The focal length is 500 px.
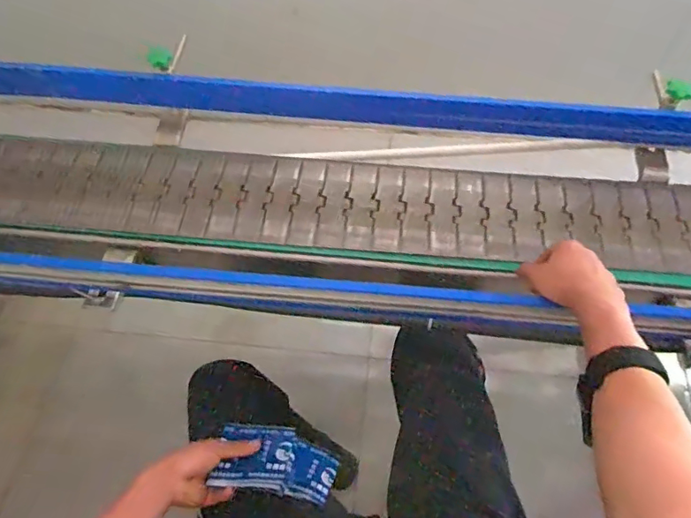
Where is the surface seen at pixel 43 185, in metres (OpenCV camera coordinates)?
(-0.470, -0.114, 0.787)

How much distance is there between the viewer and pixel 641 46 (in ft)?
4.369

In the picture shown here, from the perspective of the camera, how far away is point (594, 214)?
27.82 inches

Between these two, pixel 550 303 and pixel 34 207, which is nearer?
pixel 550 303

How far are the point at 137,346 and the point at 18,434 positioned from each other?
361 mm

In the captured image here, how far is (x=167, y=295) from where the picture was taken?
24.25 inches

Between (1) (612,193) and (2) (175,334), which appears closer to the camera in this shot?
(1) (612,193)

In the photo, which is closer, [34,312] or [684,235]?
[684,235]

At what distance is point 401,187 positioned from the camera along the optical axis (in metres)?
0.739

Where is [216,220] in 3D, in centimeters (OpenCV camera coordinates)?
(-18.5, -5.5, 72.1)

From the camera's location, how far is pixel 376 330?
4.449ft

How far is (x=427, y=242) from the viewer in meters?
0.687

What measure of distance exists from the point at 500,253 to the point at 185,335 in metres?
1.076

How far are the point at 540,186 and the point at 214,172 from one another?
1.600ft

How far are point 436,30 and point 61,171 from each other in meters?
0.655

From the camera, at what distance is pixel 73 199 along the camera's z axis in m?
0.772

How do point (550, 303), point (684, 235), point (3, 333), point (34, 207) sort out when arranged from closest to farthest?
point (550, 303) < point (684, 235) < point (34, 207) < point (3, 333)

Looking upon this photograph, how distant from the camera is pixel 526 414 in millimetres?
1387

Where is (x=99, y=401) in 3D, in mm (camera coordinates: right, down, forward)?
(-696, 403, 1428)

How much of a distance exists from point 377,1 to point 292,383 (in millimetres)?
978

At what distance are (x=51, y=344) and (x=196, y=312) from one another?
15.28 inches

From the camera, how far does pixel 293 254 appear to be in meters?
0.683

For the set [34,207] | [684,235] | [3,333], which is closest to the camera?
[684,235]
